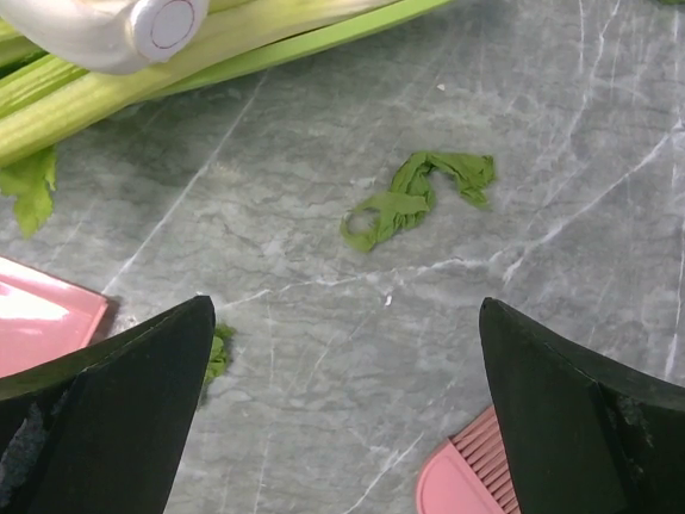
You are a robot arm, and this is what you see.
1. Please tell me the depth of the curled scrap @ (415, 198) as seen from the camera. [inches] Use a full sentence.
The camera sees the curled scrap @ (415, 198) at a depth of 12.2in.
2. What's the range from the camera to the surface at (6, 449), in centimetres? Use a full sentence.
The range from the camera to the surface at (6, 449) is 6.6cm.
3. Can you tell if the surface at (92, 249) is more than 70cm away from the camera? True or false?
false
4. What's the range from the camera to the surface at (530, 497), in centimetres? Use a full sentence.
The surface at (530, 497) has a depth from the camera of 10.2cm.
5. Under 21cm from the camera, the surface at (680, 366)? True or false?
false
